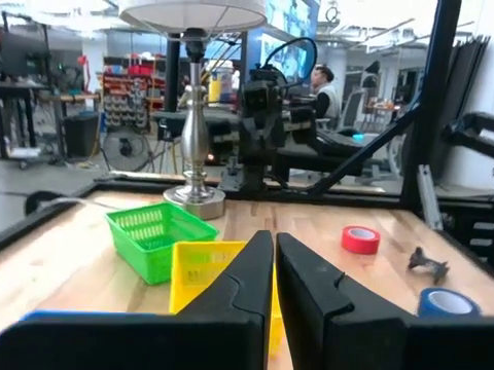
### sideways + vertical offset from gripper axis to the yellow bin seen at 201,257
left 6.0 centimetres, down 15.0 centimetres

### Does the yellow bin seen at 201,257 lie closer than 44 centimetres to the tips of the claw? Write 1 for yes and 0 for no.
1

